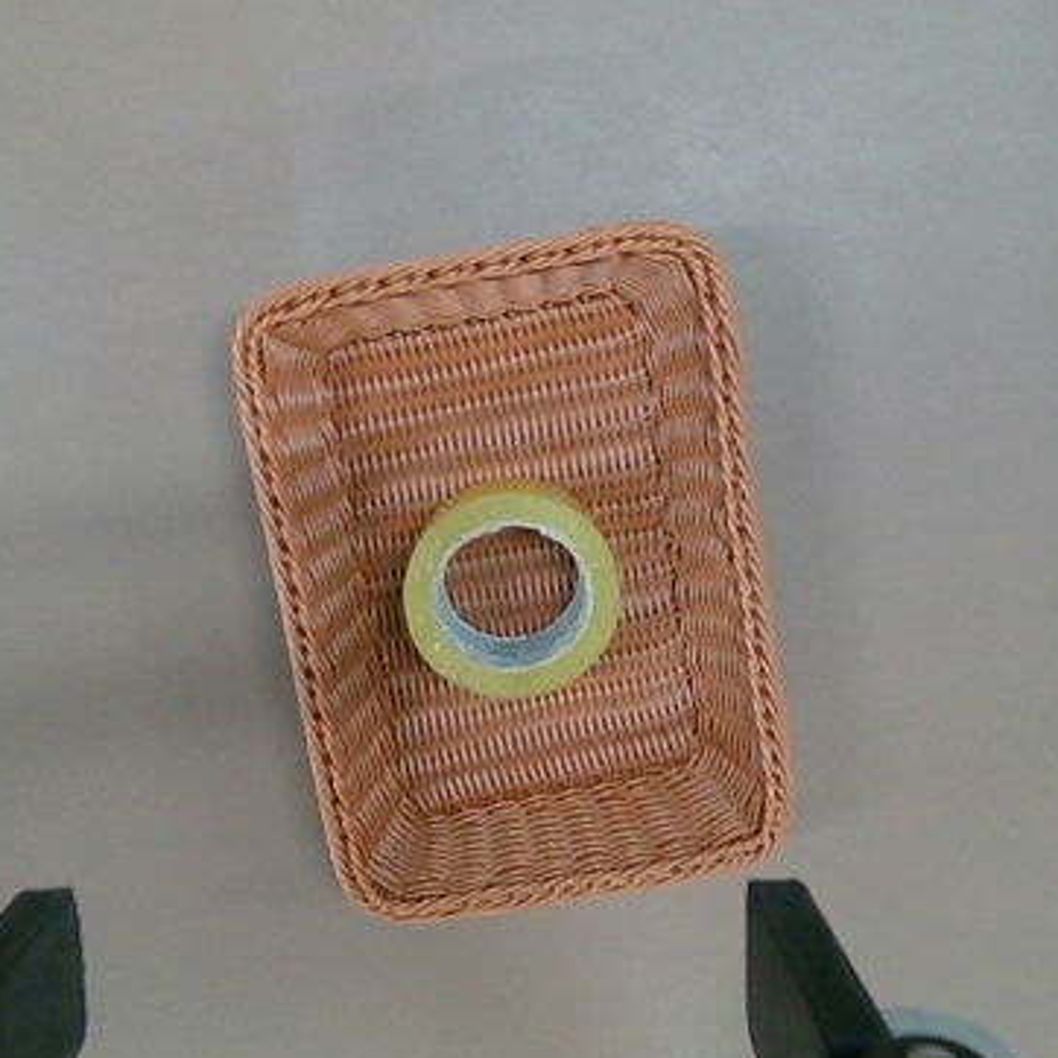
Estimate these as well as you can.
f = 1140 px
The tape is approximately 110 mm in width.
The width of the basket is 244 mm.
